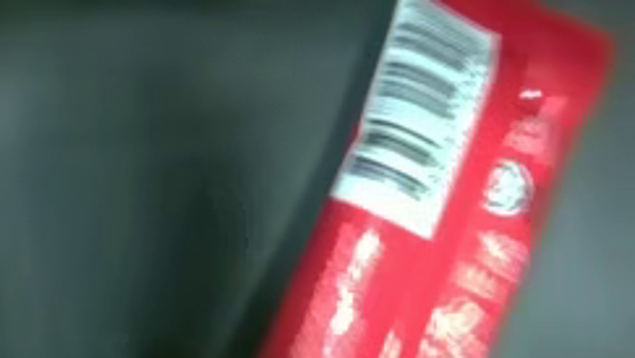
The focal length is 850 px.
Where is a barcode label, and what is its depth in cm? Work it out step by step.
Pixel: (432, 84)
Edges: (384, 215), (453, 15)
Apparent span = √((453 - 384)² + (215 - 15)²) = 212 px
True span ≈ 3.1 cm
Distance = focal length · true span / apparent span = 850 · 3.1 / 212 = 12.4 cm
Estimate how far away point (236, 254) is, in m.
0.14
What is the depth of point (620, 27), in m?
0.14
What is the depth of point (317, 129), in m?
0.14
